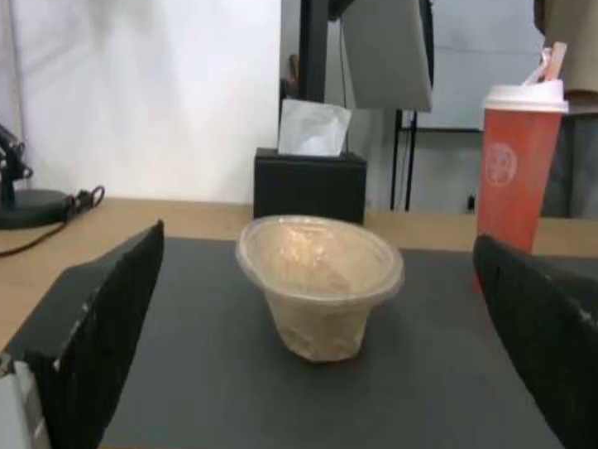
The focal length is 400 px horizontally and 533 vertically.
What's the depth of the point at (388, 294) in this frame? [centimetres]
30.2
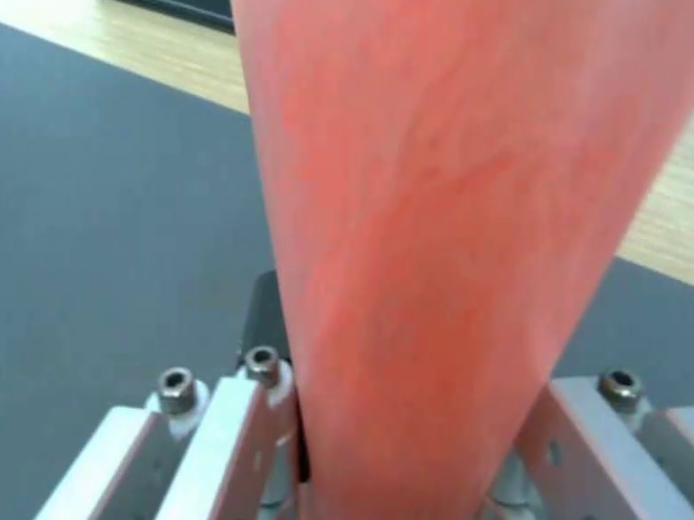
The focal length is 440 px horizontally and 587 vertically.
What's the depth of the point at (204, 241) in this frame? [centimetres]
19.4
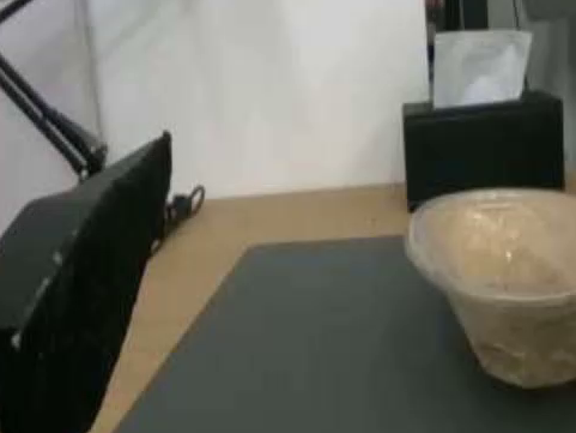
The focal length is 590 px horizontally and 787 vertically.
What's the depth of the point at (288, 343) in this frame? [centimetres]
47.3
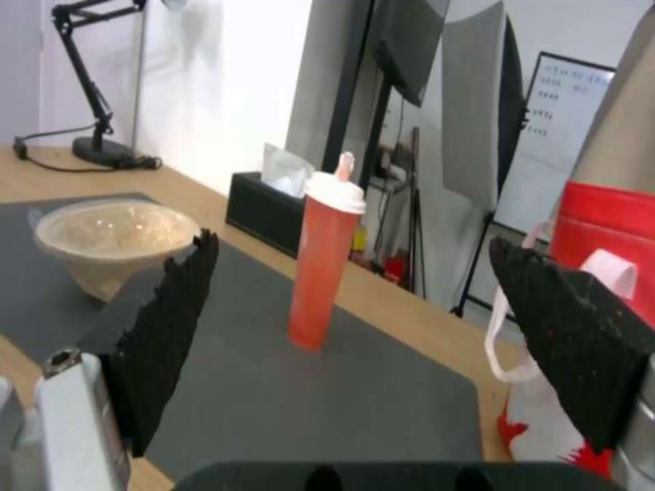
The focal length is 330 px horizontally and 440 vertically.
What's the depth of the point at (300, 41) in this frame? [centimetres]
81.4
